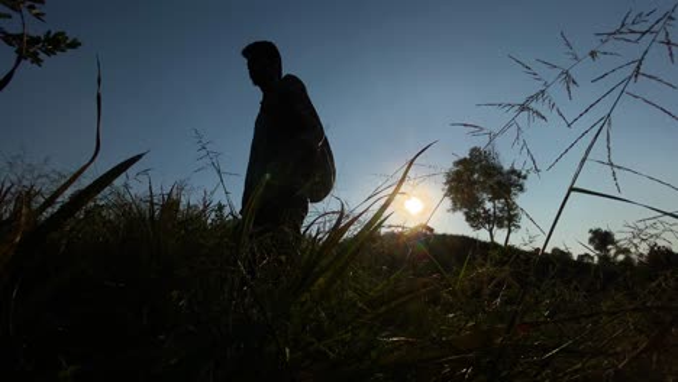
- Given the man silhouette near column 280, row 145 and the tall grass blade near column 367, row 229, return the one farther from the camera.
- the man silhouette
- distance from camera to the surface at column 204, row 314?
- 182 centimetres
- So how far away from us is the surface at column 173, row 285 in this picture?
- 194 centimetres
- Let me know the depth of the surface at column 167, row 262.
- 199 centimetres
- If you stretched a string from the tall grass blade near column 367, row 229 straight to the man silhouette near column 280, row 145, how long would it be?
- 172 centimetres
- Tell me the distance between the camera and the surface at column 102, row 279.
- 197 centimetres
